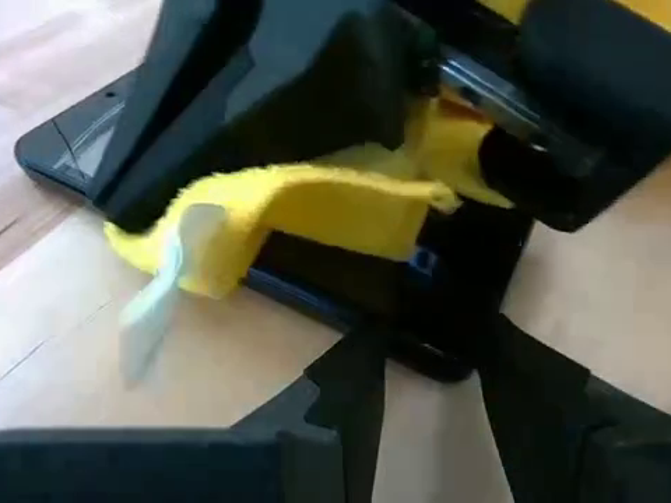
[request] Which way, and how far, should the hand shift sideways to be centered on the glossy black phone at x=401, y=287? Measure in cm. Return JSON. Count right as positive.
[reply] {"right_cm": -0.7}
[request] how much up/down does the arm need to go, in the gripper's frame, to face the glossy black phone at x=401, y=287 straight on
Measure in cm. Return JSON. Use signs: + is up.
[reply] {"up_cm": 0.7}
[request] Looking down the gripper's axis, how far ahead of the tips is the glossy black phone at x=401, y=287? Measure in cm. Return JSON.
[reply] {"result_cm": 1.4}
